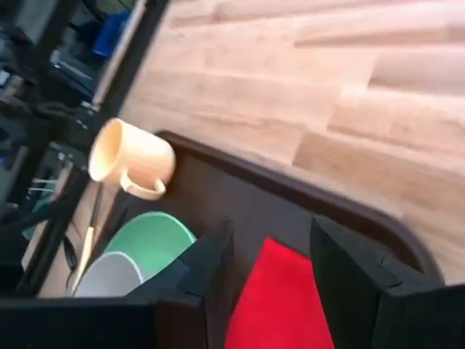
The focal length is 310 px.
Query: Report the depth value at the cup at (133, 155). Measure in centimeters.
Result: 39.1 cm
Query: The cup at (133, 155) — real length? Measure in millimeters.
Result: 116 mm
